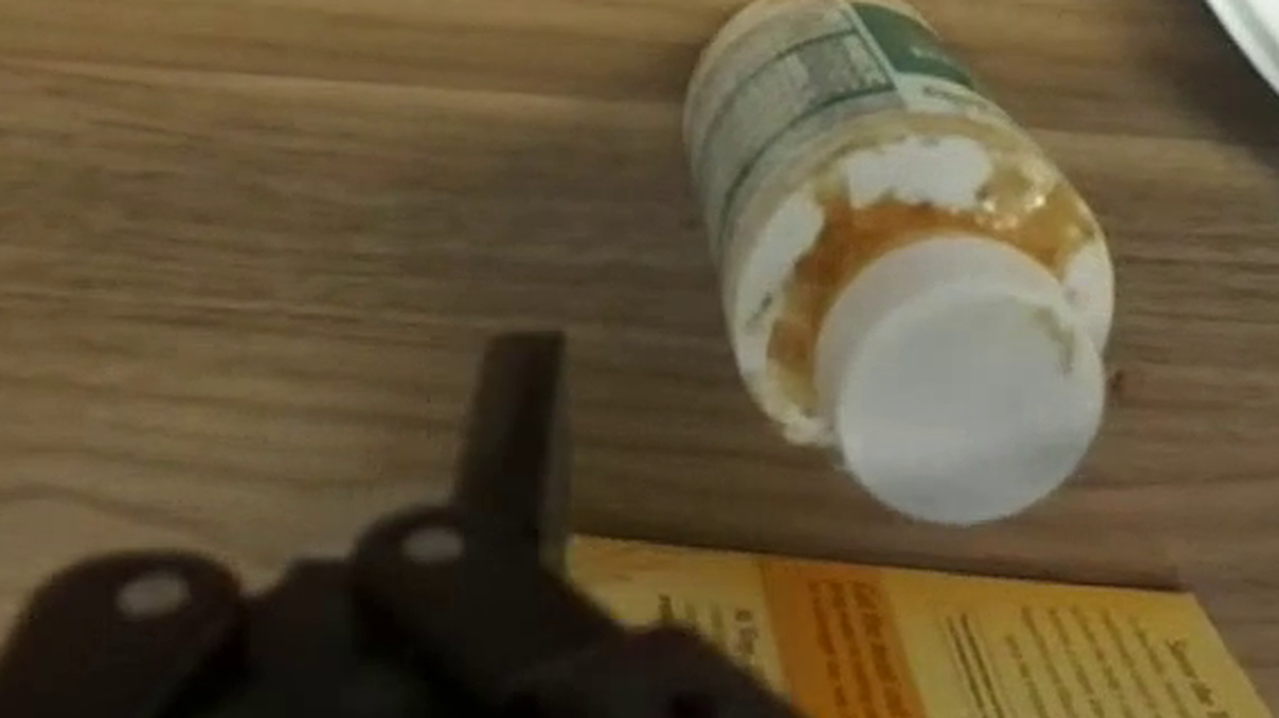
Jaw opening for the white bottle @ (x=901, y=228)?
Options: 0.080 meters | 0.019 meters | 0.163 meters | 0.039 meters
0.039 meters
